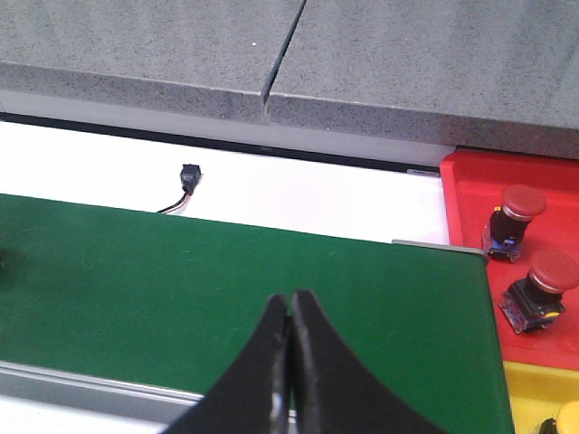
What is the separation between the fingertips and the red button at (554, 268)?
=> 31.5 cm.
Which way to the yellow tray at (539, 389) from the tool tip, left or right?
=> Right.
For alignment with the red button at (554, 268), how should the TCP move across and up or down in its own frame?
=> Right by 20.5 cm, down by 9.9 cm.
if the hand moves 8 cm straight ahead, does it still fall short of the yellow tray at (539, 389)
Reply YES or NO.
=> YES.
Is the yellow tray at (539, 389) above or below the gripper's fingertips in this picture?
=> Below.
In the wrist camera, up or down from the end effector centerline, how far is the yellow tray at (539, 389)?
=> Down by 18.7 cm.
